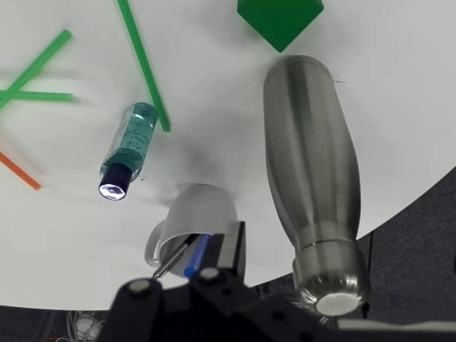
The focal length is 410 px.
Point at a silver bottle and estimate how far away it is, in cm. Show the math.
Pixel: (311, 158)
Edge pixels: (271, 192), (359, 179)
Size in pixels = √((359 − 271)² + (192 − 179)²) = 89 px
Physical size ≈ 6.0 cm
Distance from the camera = focal length × physical size ÷ size in pixels = 410 × 6.0 ÷ 89 = 27.6 cm
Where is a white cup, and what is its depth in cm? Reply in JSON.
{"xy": [204, 211], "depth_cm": 49.1}
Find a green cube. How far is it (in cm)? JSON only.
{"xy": [281, 18], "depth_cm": 34.7}
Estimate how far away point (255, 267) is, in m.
0.66
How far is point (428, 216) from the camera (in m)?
1.72
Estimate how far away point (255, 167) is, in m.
0.51
